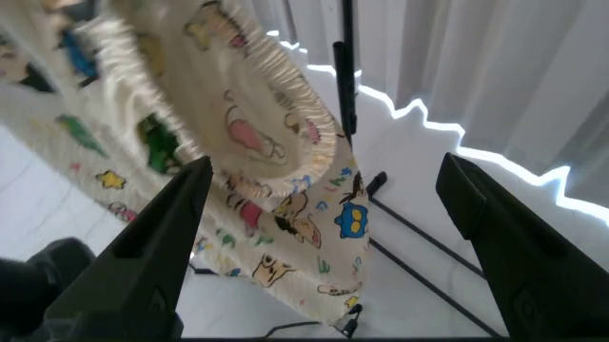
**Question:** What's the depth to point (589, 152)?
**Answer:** 965 millimeters.

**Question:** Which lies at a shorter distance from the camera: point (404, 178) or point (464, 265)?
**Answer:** Point (464, 265).

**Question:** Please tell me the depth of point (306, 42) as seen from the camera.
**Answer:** 1607 millimeters.

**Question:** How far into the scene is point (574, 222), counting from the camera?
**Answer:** 1020 millimeters.

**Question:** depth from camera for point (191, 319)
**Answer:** 1103 millimeters.

